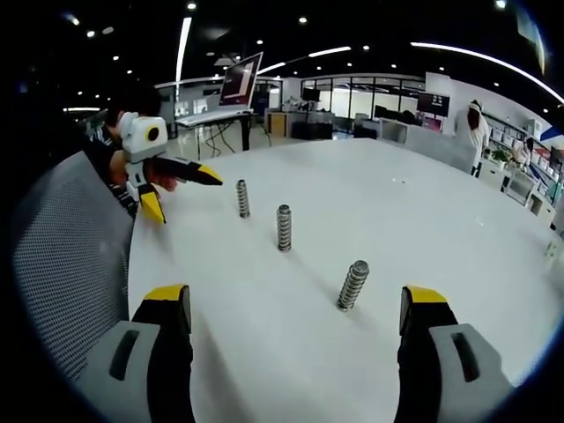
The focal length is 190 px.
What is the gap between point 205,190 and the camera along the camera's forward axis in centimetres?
37.7

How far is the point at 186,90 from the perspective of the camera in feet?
13.399

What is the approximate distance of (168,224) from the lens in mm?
265

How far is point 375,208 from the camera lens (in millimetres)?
318

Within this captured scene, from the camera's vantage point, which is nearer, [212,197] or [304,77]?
[212,197]

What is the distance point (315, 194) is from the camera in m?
0.364

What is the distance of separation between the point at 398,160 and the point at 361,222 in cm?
54.8

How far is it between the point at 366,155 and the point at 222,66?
5.779 metres

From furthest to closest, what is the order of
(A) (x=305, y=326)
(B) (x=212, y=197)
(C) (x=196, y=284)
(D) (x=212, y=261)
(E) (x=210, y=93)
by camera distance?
1. (E) (x=210, y=93)
2. (B) (x=212, y=197)
3. (D) (x=212, y=261)
4. (C) (x=196, y=284)
5. (A) (x=305, y=326)

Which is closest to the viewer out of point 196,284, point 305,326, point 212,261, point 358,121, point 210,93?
point 305,326

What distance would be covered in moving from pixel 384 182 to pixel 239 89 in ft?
2.142

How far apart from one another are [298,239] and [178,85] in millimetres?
6138

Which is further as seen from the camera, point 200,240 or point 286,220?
point 200,240

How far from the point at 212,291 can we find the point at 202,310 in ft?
0.085

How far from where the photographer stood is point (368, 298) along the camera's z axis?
0.160 meters

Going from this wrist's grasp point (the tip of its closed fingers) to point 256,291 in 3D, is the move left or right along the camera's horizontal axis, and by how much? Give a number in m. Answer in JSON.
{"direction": "left", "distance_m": 0.037}

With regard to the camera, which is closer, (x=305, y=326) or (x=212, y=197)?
(x=305, y=326)

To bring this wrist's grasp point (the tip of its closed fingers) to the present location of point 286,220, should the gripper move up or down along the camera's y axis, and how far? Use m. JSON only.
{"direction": "up", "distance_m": 0.048}

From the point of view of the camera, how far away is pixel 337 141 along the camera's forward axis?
886 millimetres

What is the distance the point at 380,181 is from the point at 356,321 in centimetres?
38.2

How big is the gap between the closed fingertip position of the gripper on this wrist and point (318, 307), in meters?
0.049

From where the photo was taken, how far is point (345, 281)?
145 mm

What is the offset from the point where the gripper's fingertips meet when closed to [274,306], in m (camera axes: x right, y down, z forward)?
(-0.018, 0.030, 0.032)

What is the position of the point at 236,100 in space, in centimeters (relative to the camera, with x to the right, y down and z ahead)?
(-21.5, -44.2, 65.4)

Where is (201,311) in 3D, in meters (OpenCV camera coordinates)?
(-0.084, 0.099, 0.144)

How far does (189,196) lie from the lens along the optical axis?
35.5cm

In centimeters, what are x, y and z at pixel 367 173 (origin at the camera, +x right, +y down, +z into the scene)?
(22.2, -10.1, 49.1)
